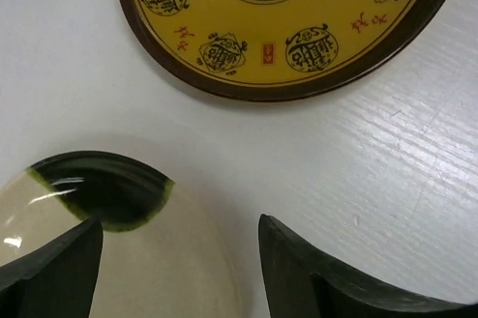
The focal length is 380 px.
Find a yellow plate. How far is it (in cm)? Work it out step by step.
Location: (253, 20)
Endpoints: (128, 21), (429, 21)
Size in pixels = 429 − 128 = 301 px
True size ≈ 12.8 cm
Distance = focal length × true size ÷ size in pixels = 380 × 12.8 ÷ 301 = 16.2 cm
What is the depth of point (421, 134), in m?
0.159
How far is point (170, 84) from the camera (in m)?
0.191
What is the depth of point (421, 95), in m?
0.159
